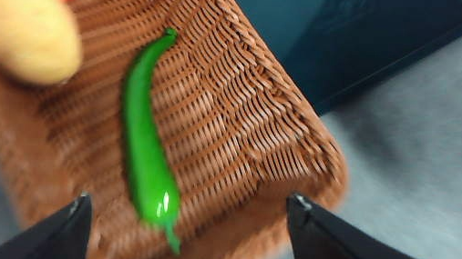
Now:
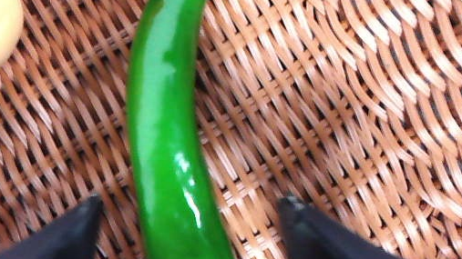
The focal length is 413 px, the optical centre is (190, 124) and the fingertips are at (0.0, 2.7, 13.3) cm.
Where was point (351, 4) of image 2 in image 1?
[213, 70]
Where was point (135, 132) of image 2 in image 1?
[127, 116]
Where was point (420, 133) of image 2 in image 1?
[243, 123]
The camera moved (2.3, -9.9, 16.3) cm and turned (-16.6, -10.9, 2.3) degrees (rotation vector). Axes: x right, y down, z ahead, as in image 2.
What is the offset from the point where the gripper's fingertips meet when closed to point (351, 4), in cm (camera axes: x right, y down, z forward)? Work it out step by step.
In image 1: (213, 70)
Lens distortion: small
Without the rotation = (213, 70) rotated by (16.6, 10.9, -2.3) degrees = (295, -67)
Parallax in y = -67 − 4 = -71 px
Pixels from centre = -67 − 124 = -191 px
Depth = (focal length × move down − pixels from centre × move ahead) / parallax = (413 × (-9.9) − (-191) × 16.3) / (-71) = (-4088.7 − (-3113.3)) / (-71) = -975.4 / (-71) = 13.7 cm
Right of the camera = (x − centre x) × depth / focal length = (351 − 190) × 13.7 / 413 = 5.3 cm
Down from the camera = (y − centre y) × depth / focal length = (4 − 124) × 13.7 / 413 = -4.0 cm
Offset = (right, down, depth) − fingertips = (5.3, -4.0, 13.7) − (0.0, 2.7, 13.3) = (5.3, -6.7, 0.4) cm
Between the fingers? no
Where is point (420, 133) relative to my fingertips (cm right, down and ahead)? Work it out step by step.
In image 1: (243, 123)
Lens distortion: small
Without the rotation = (243, 123) rotated by (16.6, 10.9, -2.3) degrees = (328, -8)
Parallax in y = -8 − 133 = -141 px
Pixels from centre = -8 − 124 = -132 px
Depth = (focal length × move down − pixels from centre × move ahead) / parallax = (413 × (-9.9) − (-132) × 16.3) / (-141) = (-4088.7 − (-2151.6)) / (-141) = -1937.1 / (-141) = 13.7 cm
Right of the camera = (x − centre x) × depth / focal length = (420 − 190) × 13.7 / 413 = 7.6 cm
Down from the camera = (y − centre y) × depth / focal length = (133 − 124) × 13.7 / 413 = 0.3 cm
Offset = (right, down, depth) − fingertips = (7.6, 0.3, 13.7) − (0.0, 2.7, 13.3) = (7.6, -2.4, 0.4) cm
Between the fingers? no
